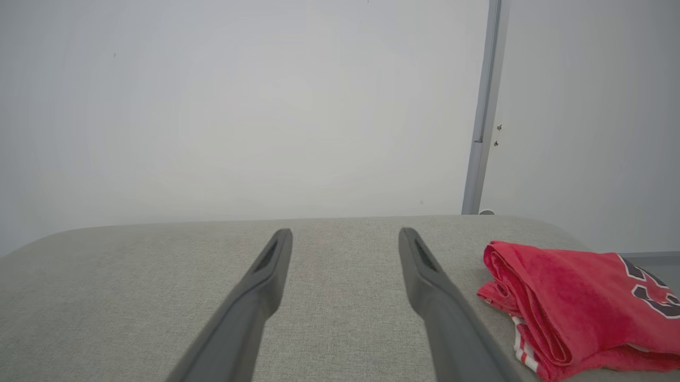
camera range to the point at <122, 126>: 612 mm.
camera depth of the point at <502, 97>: 569 mm.
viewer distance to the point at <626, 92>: 550 mm.
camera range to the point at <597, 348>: 214 mm.
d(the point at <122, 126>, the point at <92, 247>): 303 mm.
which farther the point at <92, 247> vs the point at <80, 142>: The point at <80, 142>.
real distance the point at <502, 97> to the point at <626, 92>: 283 mm.
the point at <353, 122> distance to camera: 602 mm.
